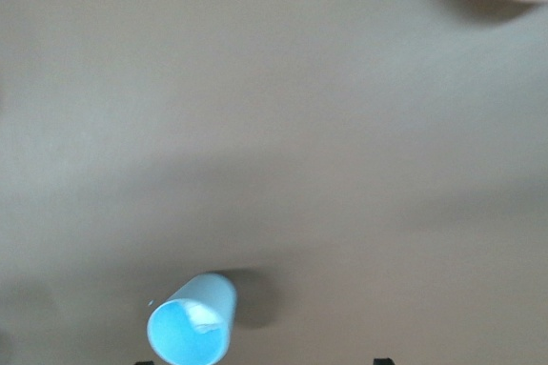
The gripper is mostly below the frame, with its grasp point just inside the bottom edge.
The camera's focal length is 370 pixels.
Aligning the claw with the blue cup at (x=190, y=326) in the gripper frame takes 0.092 m left and 0.064 m down.
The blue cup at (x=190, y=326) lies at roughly 0.380 m from the camera.
